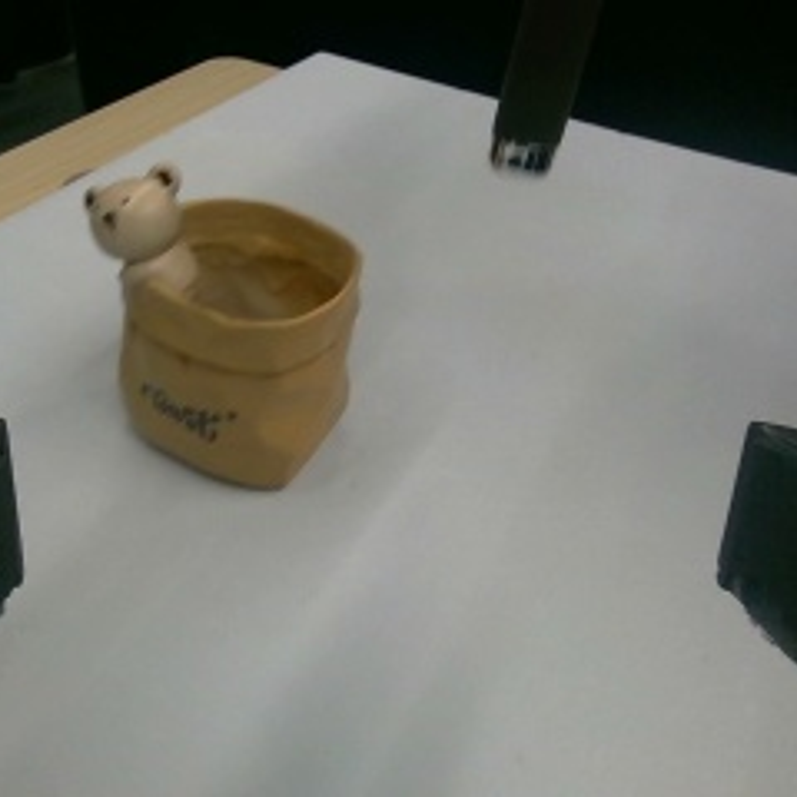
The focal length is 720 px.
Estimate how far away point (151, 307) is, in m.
0.22
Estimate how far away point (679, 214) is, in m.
0.43
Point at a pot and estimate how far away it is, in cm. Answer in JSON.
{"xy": [244, 340], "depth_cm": 21.3}
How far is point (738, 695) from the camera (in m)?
0.22
